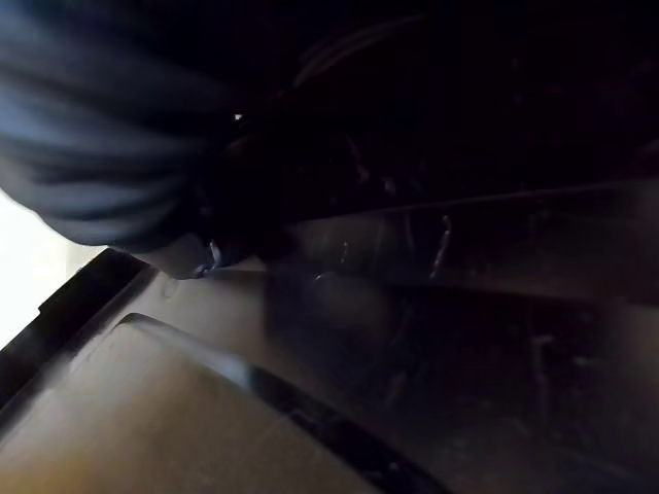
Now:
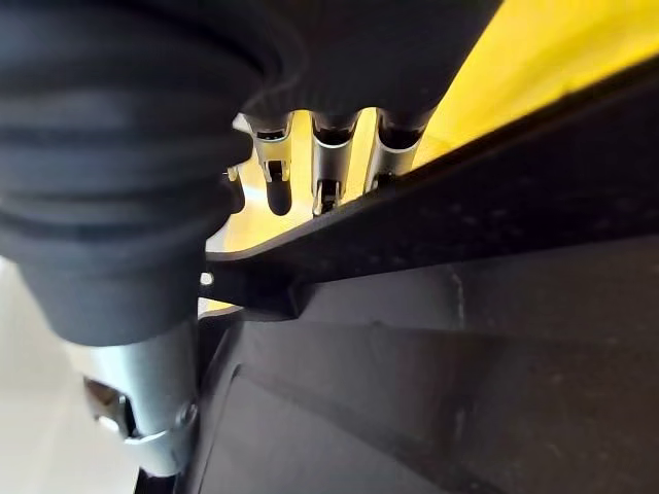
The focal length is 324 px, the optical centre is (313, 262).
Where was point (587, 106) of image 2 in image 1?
on the gripper
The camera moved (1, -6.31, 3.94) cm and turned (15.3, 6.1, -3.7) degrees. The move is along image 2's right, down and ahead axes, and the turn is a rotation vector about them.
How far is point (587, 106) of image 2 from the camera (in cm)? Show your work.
In image 1: it moves with the camera, so can't triangulate
Estimated depth ~ 5.0 cm
